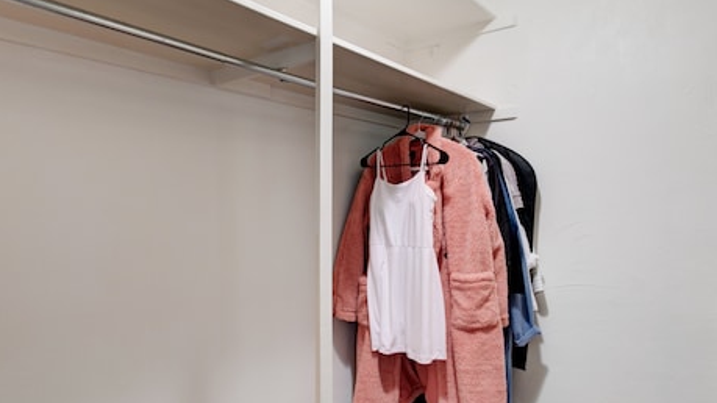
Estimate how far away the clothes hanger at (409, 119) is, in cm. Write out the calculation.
Endpoints: (358, 162), (448, 157)
True size ≈ 36.2 cm
Size in pixels = √((448 - 358)² + (162 - 157)²) = 90 px
Focal length ≈ 410 px
Distance = focal length × true size / size in pixels = 410 × 36.2 / 90 = 164.9 cm
